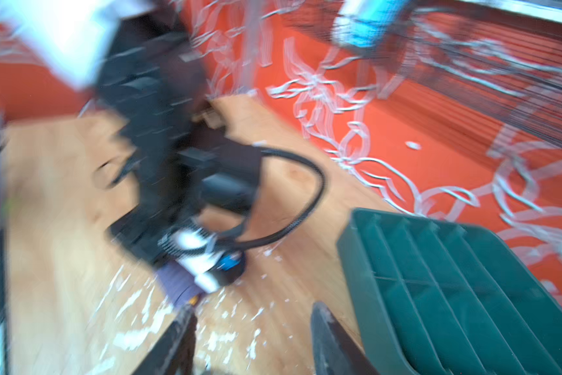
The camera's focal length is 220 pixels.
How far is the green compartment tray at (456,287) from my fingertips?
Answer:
roughly 41.4 cm
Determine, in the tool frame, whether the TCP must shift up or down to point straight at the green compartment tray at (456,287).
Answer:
down
